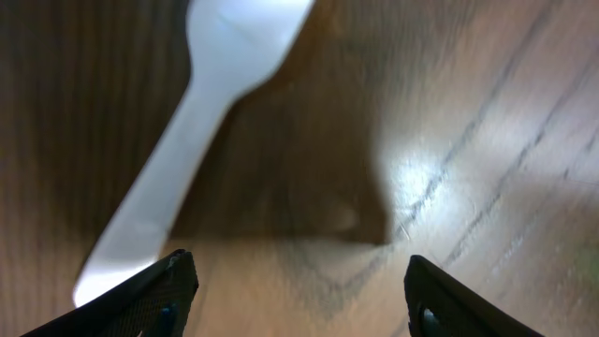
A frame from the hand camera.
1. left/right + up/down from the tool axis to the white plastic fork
left by 1.5 cm, up by 7.1 cm
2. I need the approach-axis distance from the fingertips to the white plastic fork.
around 1.8 cm
